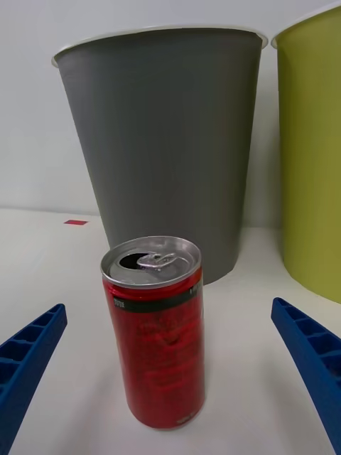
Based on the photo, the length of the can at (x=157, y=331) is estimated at 11.2 cm.
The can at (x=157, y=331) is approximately 4.7 cm in width.
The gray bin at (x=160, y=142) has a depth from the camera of 22.5 cm.
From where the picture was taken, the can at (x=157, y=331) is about 13.3 cm away.
